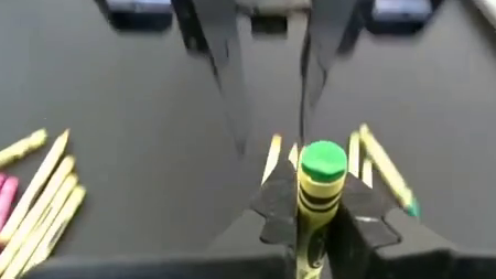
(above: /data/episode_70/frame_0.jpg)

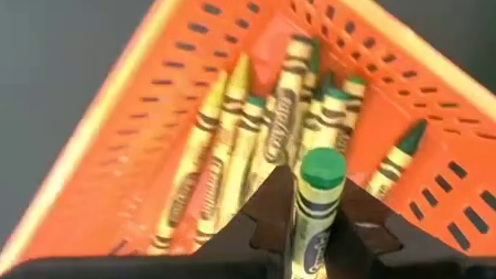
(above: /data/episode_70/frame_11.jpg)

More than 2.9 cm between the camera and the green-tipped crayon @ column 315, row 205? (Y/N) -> Y.
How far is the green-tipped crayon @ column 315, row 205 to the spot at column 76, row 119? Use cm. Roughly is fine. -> approx 14 cm
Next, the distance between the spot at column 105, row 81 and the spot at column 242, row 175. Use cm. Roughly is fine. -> Roughly 8 cm.
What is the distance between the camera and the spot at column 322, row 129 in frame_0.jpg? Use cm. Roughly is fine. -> The camera is 34 cm from the spot at column 322, row 129 in frame_0.jpg.
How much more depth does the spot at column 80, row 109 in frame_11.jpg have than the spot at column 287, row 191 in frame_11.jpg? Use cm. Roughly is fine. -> That's about 9 cm.
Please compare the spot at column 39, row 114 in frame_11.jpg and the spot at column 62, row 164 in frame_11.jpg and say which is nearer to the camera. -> The spot at column 62, row 164 in frame_11.jpg is nearer the lens.
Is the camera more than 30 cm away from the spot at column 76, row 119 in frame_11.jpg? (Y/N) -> N.
